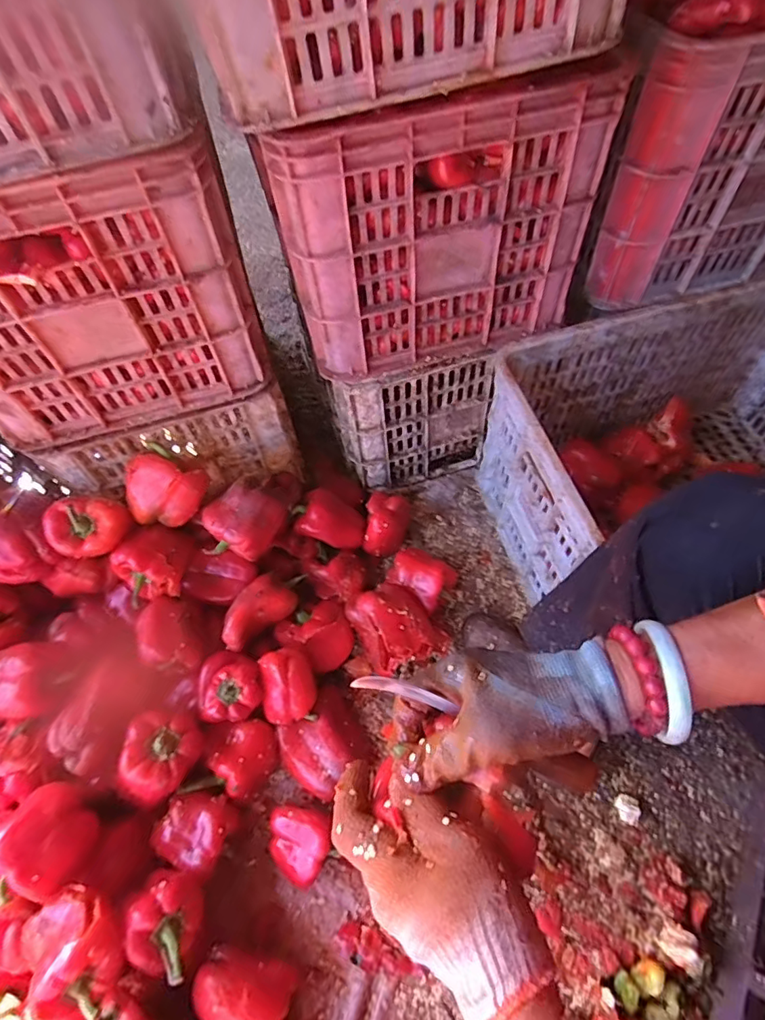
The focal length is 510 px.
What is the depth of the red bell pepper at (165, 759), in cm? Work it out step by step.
Opposite edges: (155, 710), (155, 807)
Real size ≈ 11.9 cm
Size in pixels = 807 - 710 = 97 px
Distance from the camera = focal length × real size / size in pixels = 510 × 11.9 / 97 = 62.6 cm
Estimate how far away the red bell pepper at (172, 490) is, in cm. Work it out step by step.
Opposite edges: (125, 487), (209, 487)
Real size ≈ 11.6 cm
Size in pixels = 209 - 125 = 84 px
Distance from the camera = focal length × real size / size in pixels = 510 × 11.6 / 84 = 70.4 cm
